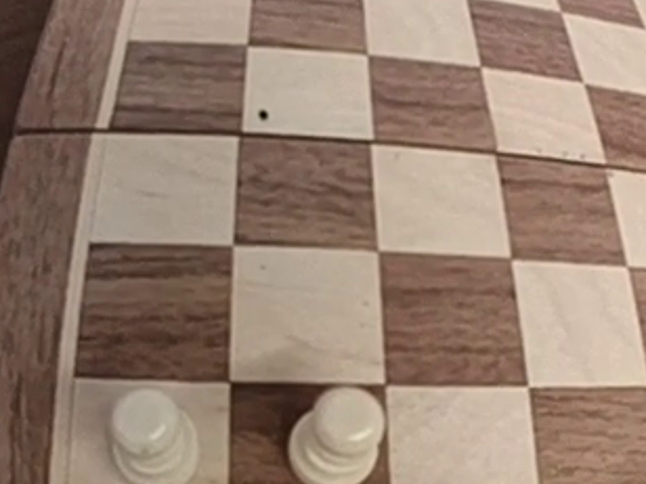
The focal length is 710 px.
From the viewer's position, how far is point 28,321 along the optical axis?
13.4 centimetres

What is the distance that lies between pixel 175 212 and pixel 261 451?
5.4 centimetres

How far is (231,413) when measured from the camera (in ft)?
0.427

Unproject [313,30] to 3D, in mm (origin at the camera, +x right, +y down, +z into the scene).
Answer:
(-3, -56, 181)

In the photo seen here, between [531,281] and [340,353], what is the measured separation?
4.7 cm

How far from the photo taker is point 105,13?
0.580 ft

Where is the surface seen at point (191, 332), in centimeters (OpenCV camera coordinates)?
(-2.6, 1.8, 13.7)

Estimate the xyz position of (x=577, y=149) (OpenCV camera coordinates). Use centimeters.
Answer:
(6.5, -2.5, 17.3)

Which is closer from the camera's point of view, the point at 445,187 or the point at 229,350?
the point at 229,350

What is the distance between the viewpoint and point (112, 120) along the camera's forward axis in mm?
160

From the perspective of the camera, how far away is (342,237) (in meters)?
0.151

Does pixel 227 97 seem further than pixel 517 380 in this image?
Yes

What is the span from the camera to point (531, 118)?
17.6 centimetres

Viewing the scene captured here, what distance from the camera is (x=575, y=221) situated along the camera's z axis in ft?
0.532

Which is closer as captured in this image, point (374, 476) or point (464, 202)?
point (374, 476)

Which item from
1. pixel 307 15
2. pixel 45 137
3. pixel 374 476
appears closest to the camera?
pixel 374 476

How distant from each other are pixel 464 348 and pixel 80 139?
9.8 centimetres

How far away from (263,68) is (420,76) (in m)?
0.040

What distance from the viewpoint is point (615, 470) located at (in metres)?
0.134

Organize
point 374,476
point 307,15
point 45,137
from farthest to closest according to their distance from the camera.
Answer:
point 307,15 → point 45,137 → point 374,476

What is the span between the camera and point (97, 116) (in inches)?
6.29

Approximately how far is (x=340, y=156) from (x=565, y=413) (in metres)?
0.076

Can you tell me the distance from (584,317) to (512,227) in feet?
0.086
